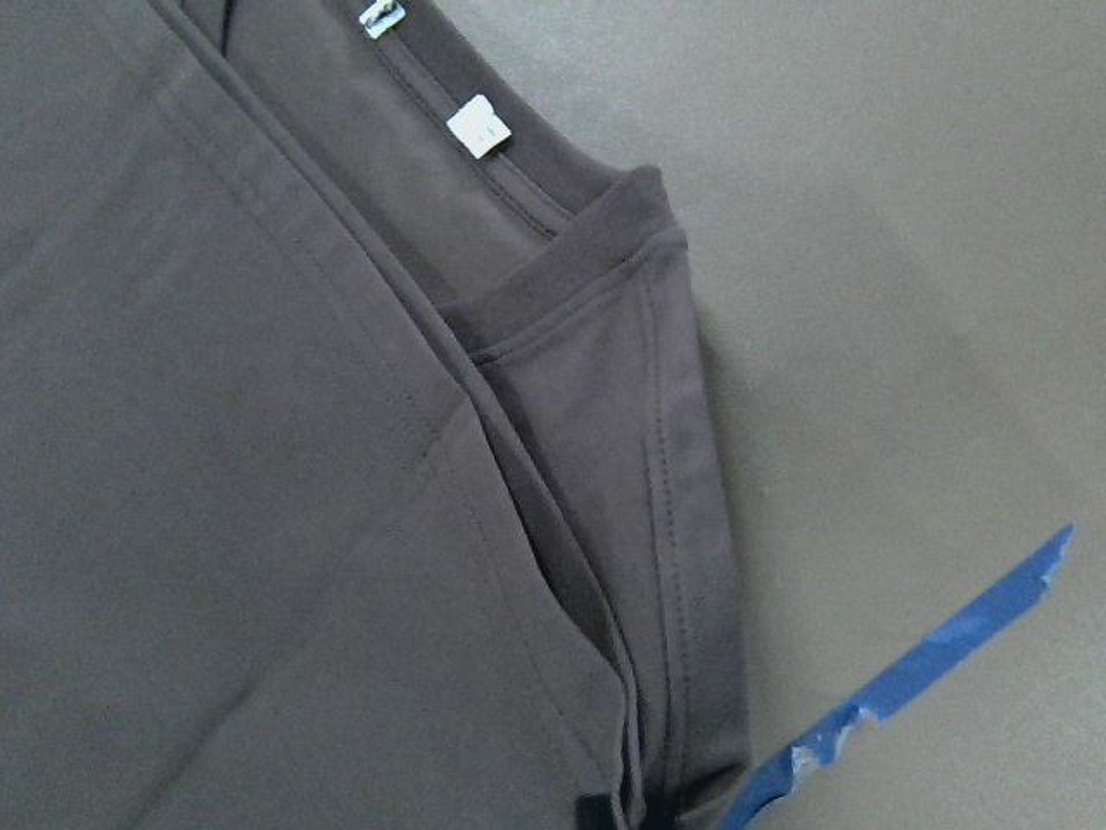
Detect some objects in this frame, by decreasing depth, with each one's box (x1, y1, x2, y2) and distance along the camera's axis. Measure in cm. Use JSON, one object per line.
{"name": "gray t-shirt", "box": [0, 0, 748, 830], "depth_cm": 24.1}
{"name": "blue tape strip", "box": [719, 526, 1075, 830], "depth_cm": 20.8}

